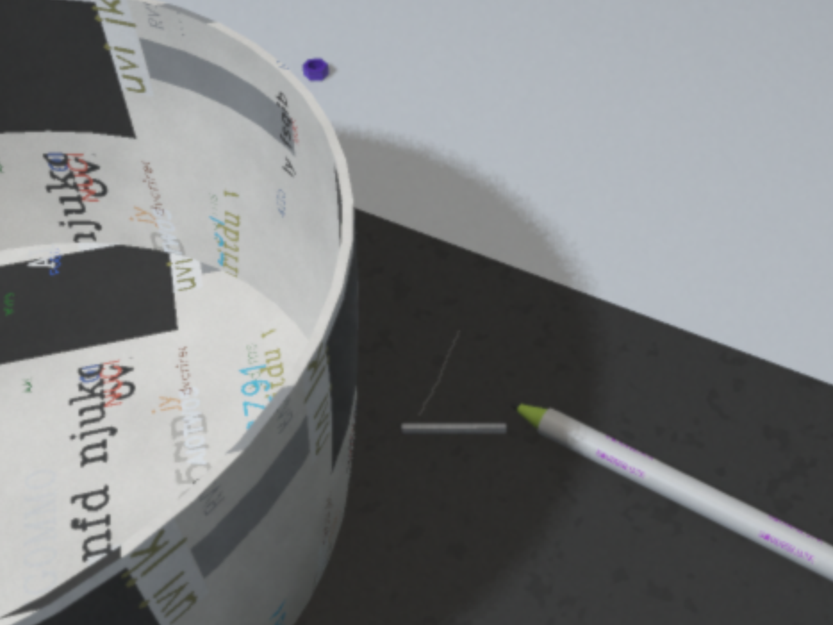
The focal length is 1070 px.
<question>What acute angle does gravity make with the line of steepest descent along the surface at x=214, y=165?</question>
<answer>7°</answer>
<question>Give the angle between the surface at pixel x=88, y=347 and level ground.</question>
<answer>0°</answer>
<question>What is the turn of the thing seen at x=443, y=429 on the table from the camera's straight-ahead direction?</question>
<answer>84°</answer>
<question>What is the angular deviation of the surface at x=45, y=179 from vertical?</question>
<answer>8°</answer>
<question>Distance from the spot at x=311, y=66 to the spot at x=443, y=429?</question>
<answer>20.4 cm</answer>
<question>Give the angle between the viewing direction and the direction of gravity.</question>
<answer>43°</answer>
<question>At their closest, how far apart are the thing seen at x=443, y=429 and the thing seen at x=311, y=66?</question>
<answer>19.0 cm</answer>
